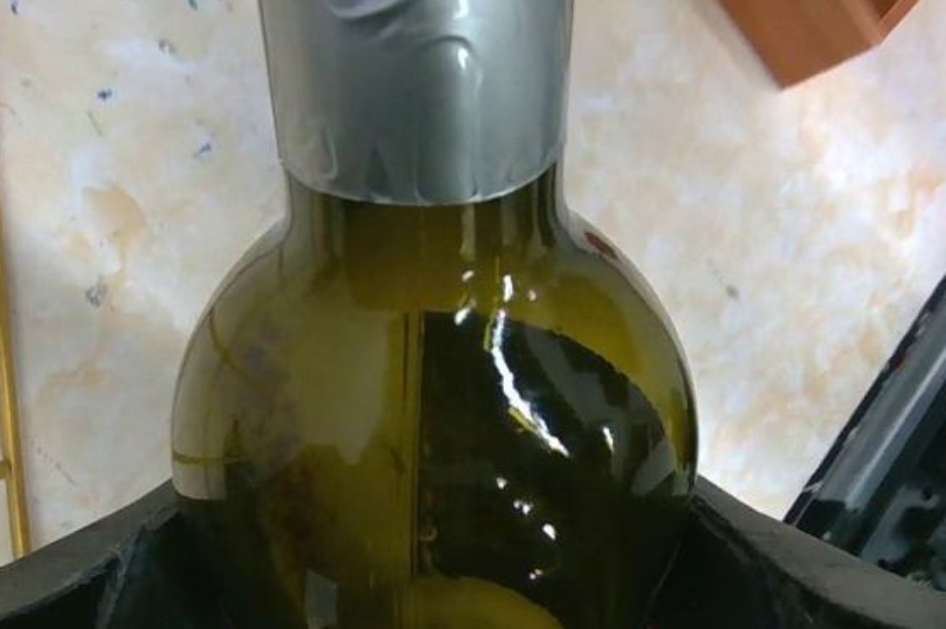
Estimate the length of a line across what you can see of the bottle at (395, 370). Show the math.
Real size ~ 6.5 cm
Endpoints: (181, 370), (686, 370)
Size in pixels = 686 - 181 = 505 px
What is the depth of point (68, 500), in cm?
23.1
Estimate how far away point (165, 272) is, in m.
0.240
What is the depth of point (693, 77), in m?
0.305
